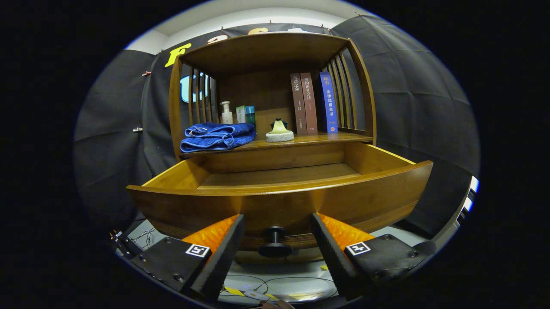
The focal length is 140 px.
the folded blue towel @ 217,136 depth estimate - 0.315 meters
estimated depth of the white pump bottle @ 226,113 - 0.519 meters
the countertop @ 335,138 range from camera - 0.339 meters
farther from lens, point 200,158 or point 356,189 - point 200,158
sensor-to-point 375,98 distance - 0.683 meters
